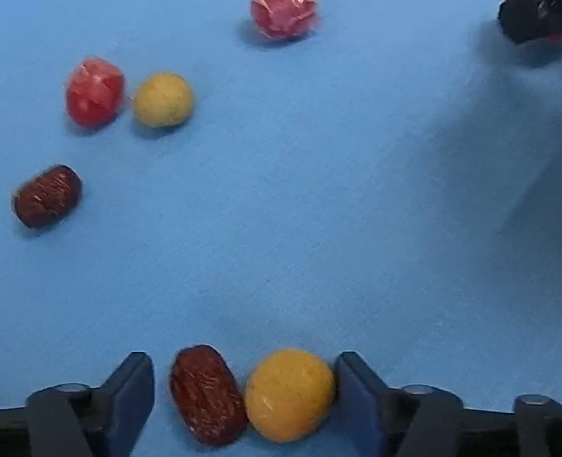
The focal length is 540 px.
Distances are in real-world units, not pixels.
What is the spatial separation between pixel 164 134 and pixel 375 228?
0.104 metres

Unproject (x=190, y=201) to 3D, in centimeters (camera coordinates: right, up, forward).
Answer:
(-3.6, 1.1, 21.1)

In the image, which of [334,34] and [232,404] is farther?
[334,34]

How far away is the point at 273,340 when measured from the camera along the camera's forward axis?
0.176 m

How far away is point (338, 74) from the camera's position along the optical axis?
0.233 meters

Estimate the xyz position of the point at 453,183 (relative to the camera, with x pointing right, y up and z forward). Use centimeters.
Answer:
(6.5, 1.7, 19.4)

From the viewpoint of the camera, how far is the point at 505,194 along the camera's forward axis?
0.188 metres

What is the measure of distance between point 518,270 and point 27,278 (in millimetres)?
192

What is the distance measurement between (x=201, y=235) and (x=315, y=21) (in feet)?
0.418

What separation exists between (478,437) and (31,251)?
0.633 ft

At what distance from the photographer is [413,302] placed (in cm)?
17.4

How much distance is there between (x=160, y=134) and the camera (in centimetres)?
23.3

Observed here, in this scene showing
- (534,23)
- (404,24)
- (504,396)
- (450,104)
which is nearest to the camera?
(504,396)

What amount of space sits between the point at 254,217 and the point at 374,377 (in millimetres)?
95

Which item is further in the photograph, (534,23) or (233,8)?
(233,8)

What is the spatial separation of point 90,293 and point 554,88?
0.214m

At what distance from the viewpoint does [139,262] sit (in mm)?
201

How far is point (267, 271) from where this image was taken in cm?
19.0

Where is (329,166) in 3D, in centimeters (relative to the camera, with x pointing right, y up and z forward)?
(1.9, 2.4, 20.8)

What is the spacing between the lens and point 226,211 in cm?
20.6

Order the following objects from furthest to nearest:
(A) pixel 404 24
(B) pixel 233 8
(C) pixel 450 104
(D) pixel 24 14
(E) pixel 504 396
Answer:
1. (D) pixel 24 14
2. (B) pixel 233 8
3. (A) pixel 404 24
4. (C) pixel 450 104
5. (E) pixel 504 396

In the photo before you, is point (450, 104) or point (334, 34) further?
point (334, 34)

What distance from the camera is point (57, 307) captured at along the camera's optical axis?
19.7 centimetres
